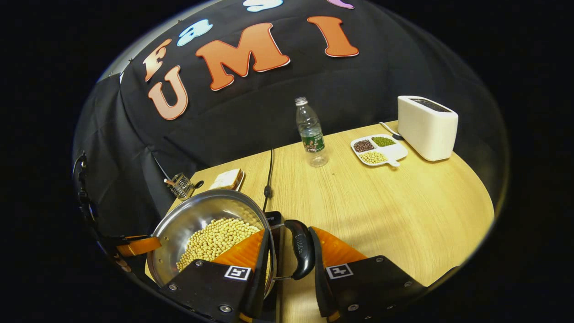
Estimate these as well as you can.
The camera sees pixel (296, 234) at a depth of 120 millimetres.
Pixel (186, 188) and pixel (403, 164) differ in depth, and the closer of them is pixel (403, 164).
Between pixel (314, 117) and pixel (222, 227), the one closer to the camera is pixel (222, 227).
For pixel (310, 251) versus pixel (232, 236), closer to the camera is pixel (310, 251).
